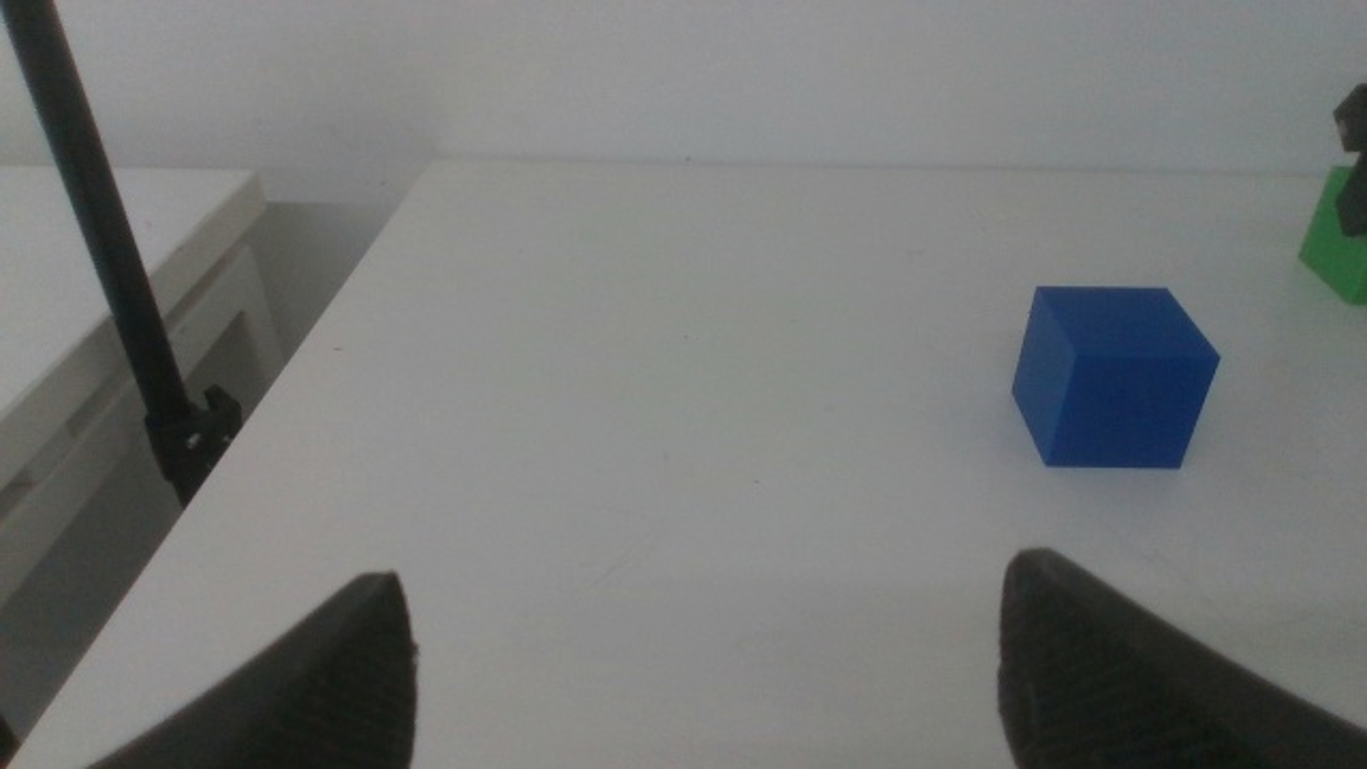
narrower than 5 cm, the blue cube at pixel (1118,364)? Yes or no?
no
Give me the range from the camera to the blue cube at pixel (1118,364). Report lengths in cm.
33.3
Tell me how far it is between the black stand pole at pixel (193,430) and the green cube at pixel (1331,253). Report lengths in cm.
55.7
